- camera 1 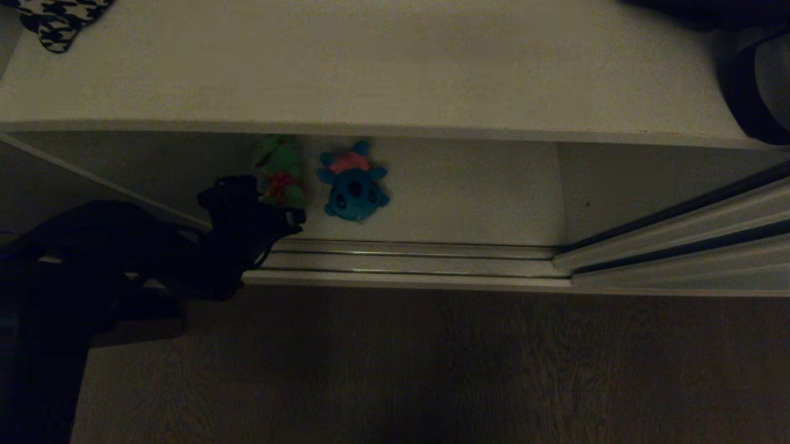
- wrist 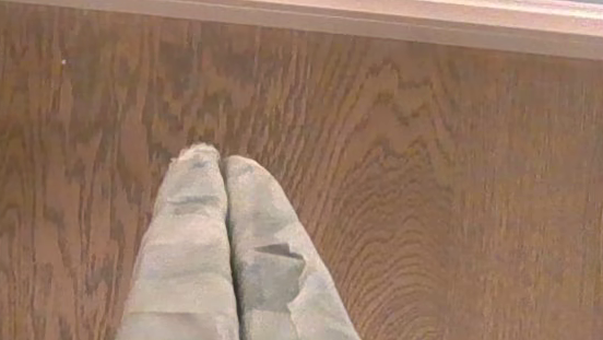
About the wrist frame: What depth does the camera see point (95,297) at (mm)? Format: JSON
{"estimate_mm": 546}
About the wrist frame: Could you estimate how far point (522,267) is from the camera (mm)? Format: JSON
{"estimate_mm": 639}
